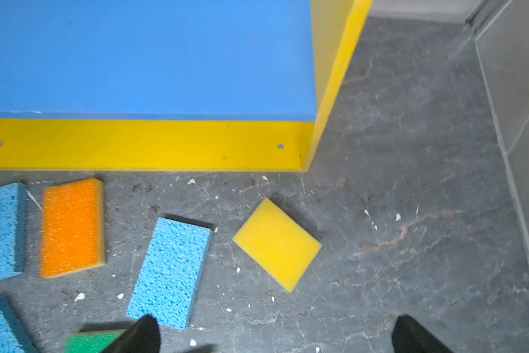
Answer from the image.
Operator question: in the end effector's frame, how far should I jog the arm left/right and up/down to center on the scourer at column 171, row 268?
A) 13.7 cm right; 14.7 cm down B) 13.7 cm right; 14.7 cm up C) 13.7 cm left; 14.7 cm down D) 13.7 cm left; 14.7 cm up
C
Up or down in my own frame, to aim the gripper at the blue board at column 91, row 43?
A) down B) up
B
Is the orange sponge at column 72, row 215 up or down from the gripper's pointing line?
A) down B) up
A
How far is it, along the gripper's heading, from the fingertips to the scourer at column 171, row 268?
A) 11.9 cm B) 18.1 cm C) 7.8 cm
B
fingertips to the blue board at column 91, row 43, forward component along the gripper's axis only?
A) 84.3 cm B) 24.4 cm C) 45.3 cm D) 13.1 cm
B
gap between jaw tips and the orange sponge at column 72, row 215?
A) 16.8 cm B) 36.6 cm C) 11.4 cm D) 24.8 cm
B
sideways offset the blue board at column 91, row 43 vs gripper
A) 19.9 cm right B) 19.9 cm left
B
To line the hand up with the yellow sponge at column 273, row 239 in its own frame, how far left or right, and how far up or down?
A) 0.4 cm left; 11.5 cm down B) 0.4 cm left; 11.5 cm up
A
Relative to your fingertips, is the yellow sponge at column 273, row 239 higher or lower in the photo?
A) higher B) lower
A
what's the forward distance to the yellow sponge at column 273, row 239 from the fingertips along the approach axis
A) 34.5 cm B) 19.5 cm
B
